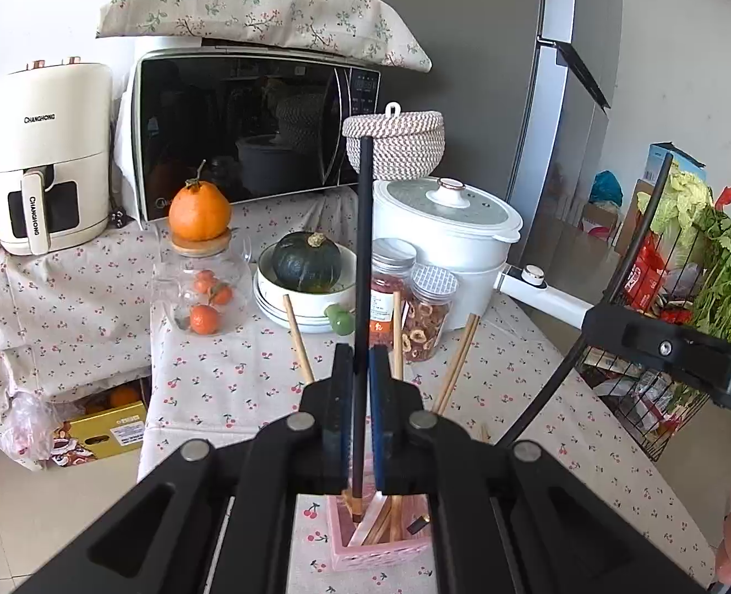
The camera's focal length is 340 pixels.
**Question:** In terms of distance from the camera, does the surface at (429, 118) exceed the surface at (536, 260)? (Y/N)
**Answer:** N

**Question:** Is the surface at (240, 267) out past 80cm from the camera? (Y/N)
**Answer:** N

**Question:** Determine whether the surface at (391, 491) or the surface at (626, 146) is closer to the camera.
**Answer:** surface at (391, 491)

